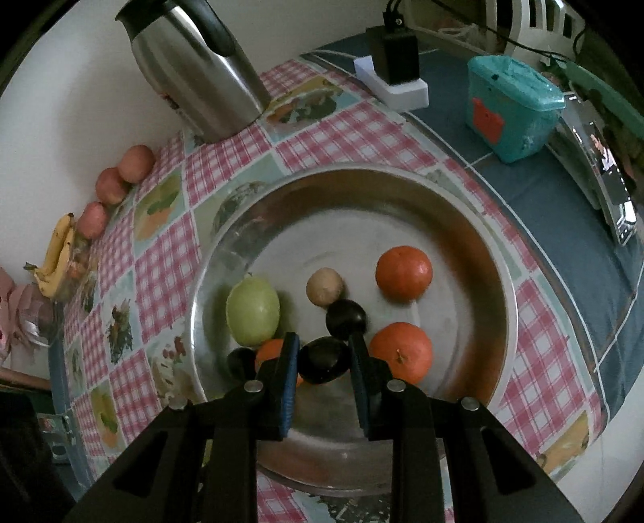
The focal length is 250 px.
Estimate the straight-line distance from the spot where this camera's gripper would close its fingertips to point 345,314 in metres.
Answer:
0.031

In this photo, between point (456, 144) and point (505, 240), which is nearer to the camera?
point (505, 240)

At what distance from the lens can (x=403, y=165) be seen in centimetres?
19.7

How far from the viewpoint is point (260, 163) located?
24.7cm

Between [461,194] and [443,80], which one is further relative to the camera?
[443,80]

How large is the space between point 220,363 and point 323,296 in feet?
0.336

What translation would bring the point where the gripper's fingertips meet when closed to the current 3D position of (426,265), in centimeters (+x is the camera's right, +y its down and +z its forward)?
(6.3, -4.3, 1.1)

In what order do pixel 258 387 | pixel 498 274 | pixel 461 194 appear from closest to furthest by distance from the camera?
pixel 258 387 < pixel 498 274 < pixel 461 194

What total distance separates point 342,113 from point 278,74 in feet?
0.693

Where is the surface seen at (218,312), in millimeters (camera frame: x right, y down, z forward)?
(-86, 30, 192)

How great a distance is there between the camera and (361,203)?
0.611 ft

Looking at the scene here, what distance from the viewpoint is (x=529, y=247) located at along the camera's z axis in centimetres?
14.5

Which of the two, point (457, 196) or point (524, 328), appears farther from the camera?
point (457, 196)

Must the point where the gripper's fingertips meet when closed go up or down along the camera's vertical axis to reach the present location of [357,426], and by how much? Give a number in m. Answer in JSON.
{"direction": "down", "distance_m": 0.069}

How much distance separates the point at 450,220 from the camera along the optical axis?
147 millimetres

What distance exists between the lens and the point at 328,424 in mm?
155

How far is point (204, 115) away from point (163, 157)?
16.6cm

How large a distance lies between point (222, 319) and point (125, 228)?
29.5 centimetres

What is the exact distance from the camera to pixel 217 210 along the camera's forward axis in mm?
248

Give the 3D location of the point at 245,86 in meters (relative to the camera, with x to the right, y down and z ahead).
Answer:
(-0.099, -0.249, 0.242)

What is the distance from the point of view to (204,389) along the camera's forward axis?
158 millimetres

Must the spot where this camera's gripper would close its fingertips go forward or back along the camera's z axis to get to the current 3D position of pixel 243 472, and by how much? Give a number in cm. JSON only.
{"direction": "back", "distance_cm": 8.5}

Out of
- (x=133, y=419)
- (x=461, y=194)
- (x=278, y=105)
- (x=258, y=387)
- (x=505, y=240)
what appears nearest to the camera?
(x=258, y=387)

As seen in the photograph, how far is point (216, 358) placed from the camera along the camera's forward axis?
7.08 inches

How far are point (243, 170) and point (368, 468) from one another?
0.301 metres

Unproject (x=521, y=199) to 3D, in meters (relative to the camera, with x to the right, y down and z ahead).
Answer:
(0.175, -0.067, 0.156)

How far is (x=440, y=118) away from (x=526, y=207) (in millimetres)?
129
